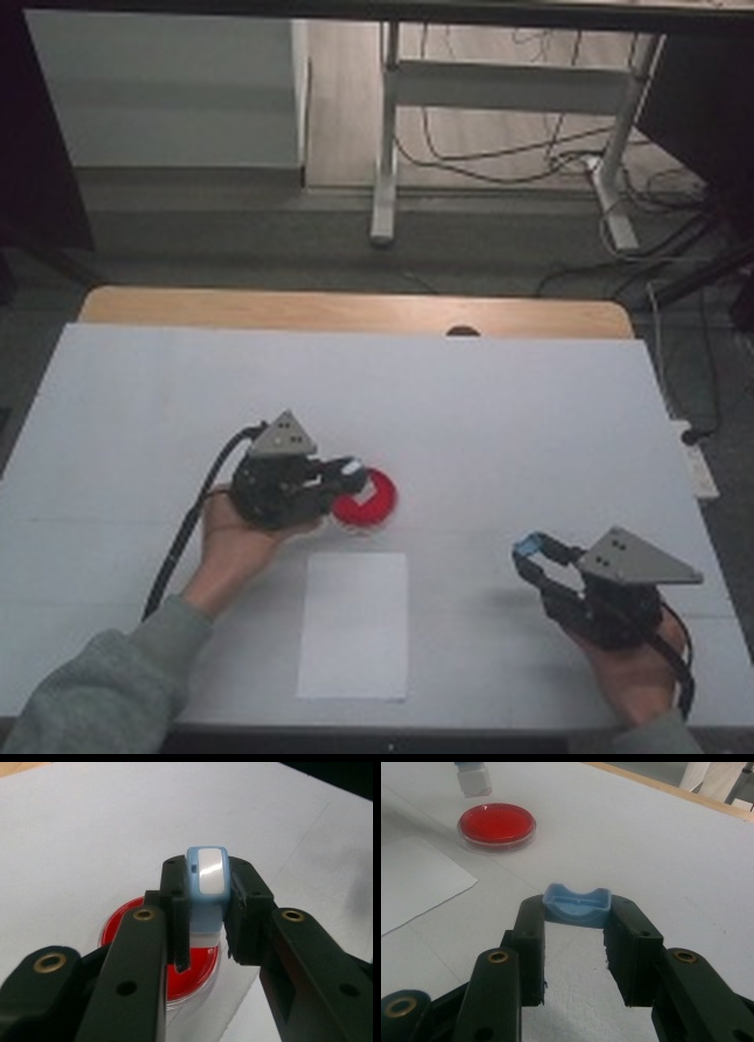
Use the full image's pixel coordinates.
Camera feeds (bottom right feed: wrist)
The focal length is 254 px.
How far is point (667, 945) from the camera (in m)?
0.183
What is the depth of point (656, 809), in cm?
33.9
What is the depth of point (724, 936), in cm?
19.4
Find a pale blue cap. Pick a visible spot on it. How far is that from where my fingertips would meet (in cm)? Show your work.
Where the fingertips would meet: pixel (573, 916), depth ≈ 11.2 cm
Pale blue cap: pixel (577, 905), depth ≈ 8.7 cm
Ahead = object depth - fingertip depth = 8.7 - 11.2 = -2.5 cm
Right of the fingertips ≈ 0.0 cm
Down from the fingertips ≈ -0.5 cm
Straight-line distance = sqrt(ahead^2 + right^2 + down^2) = sqrt((-2.5)^2 + 0.0^2 + (-0.5)^2) = 2.5 cm
